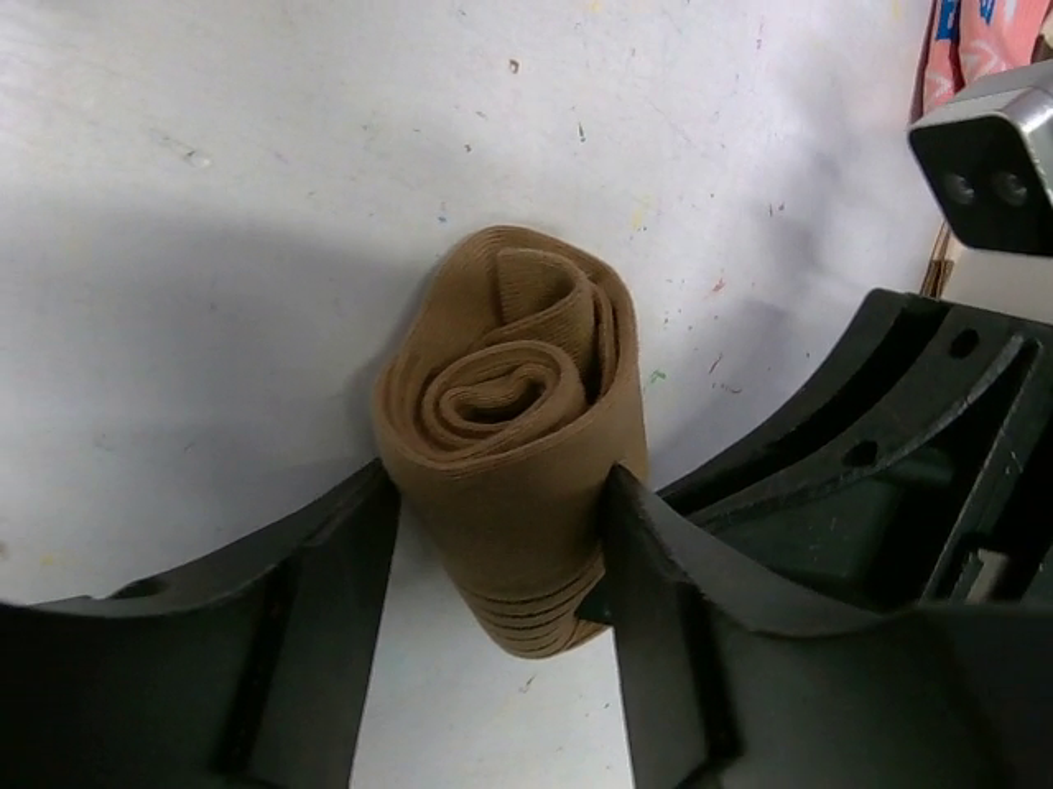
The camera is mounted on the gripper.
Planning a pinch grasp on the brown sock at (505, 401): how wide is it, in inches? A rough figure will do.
2 inches or so.
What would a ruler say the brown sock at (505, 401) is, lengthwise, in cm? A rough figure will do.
It measures roughly 11 centimetres.
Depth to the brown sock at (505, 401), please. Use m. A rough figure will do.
The camera is 0.14 metres from the brown sock at (505, 401).
